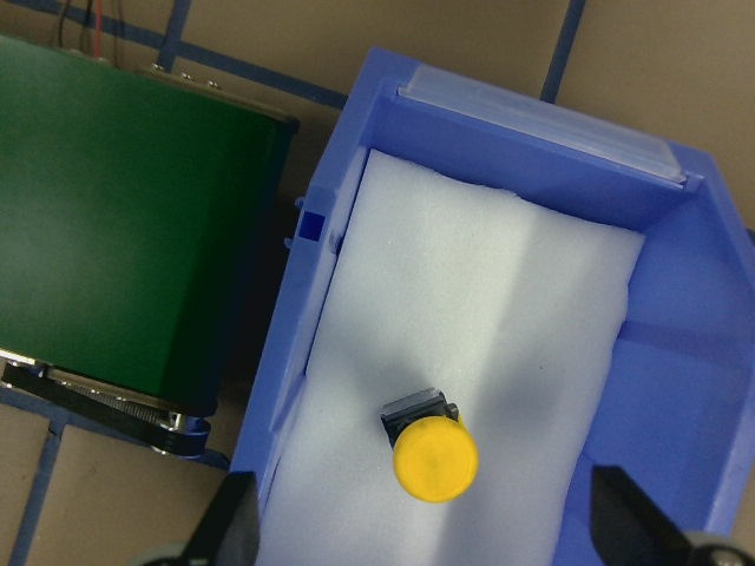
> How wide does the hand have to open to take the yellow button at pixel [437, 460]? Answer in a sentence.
I'd estimate 41 mm.
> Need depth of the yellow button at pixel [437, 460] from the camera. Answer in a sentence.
It's roughly 261 mm from the lens.
